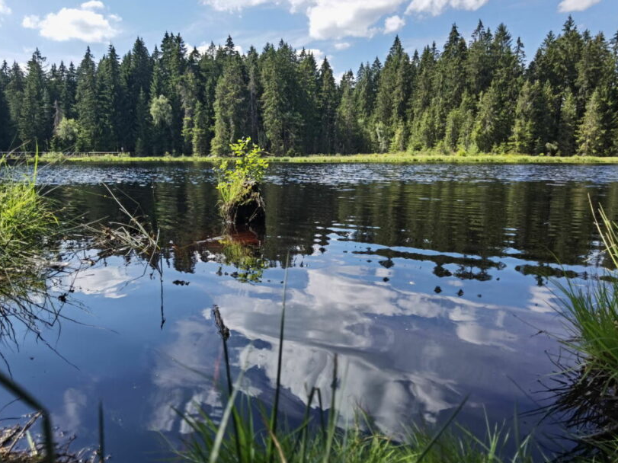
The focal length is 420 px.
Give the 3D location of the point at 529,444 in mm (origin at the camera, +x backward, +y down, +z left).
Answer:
(-3264, 1649, -1701)

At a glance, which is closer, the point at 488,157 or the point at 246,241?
the point at 246,241

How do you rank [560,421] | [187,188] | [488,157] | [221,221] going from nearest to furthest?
[560,421] < [221,221] < [187,188] < [488,157]

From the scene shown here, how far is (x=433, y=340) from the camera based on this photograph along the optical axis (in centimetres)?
510

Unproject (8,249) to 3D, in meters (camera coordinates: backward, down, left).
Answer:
(-6.24, 0.28, 4.61)

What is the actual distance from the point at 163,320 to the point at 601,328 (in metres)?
4.85

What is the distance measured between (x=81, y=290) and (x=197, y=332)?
2667 millimetres

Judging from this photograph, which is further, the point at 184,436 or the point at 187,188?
the point at 187,188

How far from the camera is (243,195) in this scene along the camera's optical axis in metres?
12.9

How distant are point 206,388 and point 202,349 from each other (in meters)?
0.79

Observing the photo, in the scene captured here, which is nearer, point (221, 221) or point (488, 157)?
point (221, 221)

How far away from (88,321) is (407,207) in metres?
13.9

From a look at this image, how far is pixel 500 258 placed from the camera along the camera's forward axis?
928 centimetres

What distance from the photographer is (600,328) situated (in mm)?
3814

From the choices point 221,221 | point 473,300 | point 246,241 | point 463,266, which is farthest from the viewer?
point 221,221

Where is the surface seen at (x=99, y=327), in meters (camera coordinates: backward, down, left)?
(-5.13, 1.20, 2.64)

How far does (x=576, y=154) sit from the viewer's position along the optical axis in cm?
7313

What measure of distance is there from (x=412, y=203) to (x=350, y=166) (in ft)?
118

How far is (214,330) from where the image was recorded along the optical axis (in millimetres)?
5209

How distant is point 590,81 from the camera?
79.6m

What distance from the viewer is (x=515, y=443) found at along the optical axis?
3305mm

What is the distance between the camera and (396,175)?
121ft

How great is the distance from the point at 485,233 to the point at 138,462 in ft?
37.1
